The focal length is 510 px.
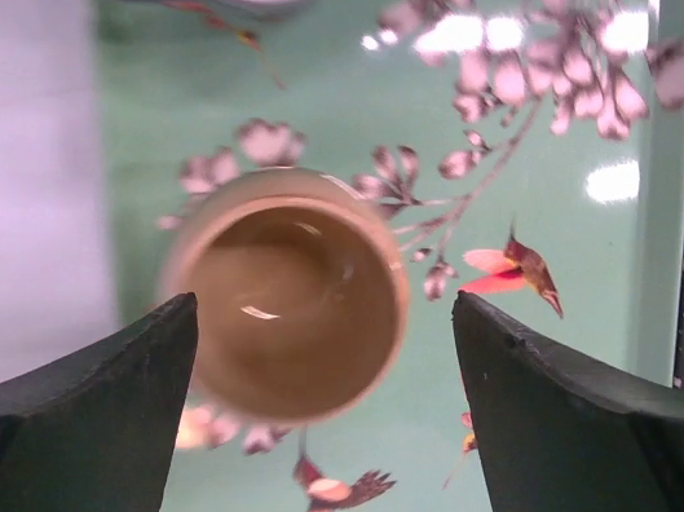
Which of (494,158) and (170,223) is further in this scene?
(494,158)

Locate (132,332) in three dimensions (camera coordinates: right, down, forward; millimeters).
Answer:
(-46, 17, 111)

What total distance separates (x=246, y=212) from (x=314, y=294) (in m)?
0.105

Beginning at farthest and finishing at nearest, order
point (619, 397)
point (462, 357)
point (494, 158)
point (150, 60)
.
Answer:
point (494, 158)
point (150, 60)
point (462, 357)
point (619, 397)

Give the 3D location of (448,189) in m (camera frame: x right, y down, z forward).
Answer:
(0.057, -0.036, 0.273)

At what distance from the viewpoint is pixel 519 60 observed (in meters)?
0.268

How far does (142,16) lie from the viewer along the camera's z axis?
0.764ft

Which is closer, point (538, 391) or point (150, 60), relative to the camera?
point (538, 391)

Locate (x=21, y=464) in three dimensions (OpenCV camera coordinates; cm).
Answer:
(-4.2, 2.7, 6.5)

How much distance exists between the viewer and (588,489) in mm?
75

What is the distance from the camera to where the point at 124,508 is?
9.8 centimetres

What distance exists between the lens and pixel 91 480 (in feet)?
0.276

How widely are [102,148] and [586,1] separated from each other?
0.264m

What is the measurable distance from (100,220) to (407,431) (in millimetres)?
203

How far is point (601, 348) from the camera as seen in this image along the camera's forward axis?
0.307 meters

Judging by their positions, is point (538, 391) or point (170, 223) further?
point (170, 223)

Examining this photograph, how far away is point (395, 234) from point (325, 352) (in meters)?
0.082

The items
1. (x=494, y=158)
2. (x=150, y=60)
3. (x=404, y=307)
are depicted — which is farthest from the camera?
(x=494, y=158)

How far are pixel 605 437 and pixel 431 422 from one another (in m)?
0.237

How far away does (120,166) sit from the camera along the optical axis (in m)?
0.242

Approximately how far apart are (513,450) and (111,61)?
0.765 ft

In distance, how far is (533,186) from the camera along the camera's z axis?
0.281m

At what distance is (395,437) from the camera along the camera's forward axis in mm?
293
